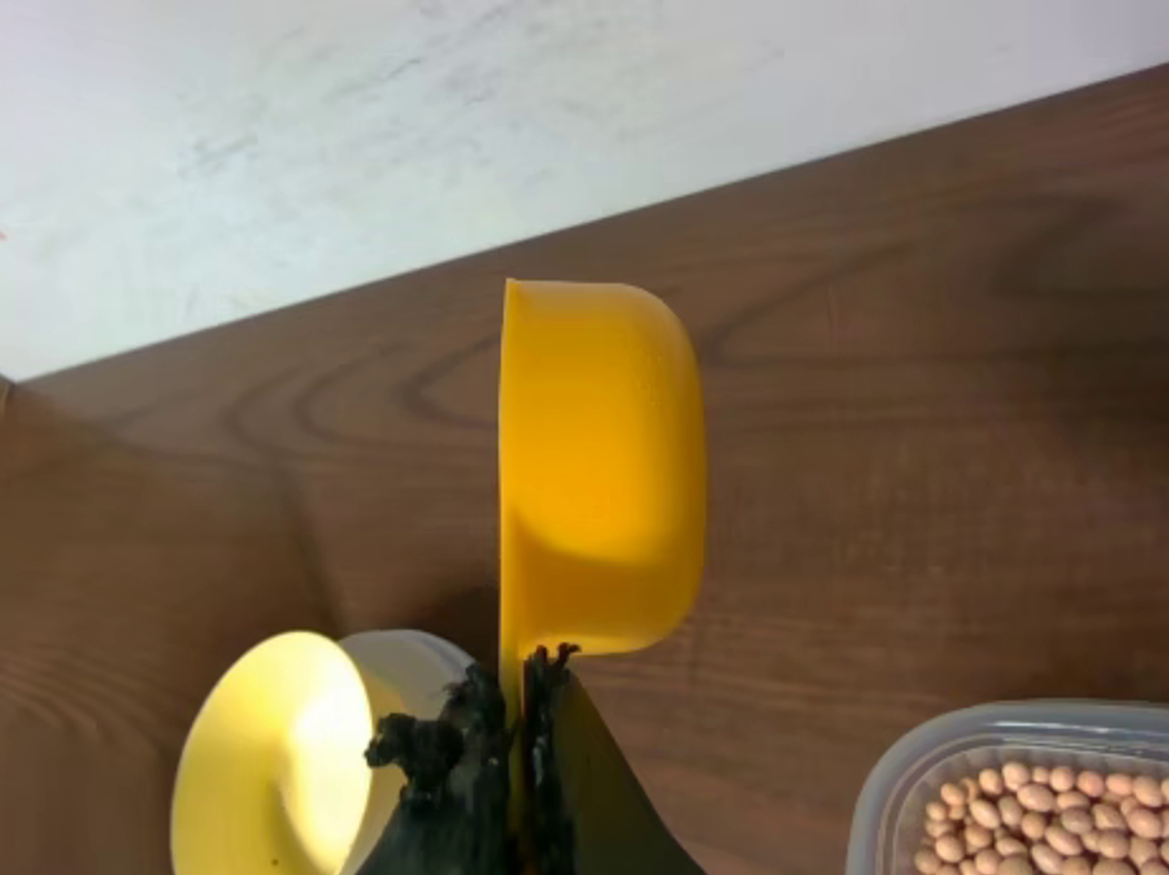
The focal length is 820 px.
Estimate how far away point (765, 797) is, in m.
0.299
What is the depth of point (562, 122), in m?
0.433
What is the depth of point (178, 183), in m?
0.556
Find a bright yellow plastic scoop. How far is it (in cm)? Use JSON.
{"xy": [598, 365], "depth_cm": 10.4}
